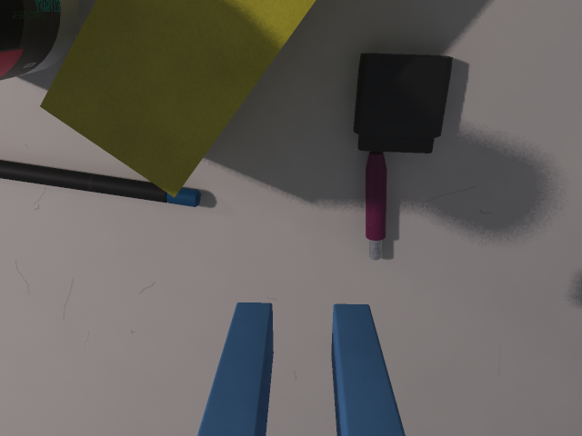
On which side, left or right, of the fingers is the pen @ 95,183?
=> left
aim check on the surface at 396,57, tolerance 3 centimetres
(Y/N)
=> N
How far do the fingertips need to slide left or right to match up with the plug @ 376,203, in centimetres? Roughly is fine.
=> right by 3 centimetres
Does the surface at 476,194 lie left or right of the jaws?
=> right
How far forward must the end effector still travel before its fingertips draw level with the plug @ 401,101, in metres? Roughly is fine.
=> 0.10 metres
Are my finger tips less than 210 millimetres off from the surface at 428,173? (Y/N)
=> Y
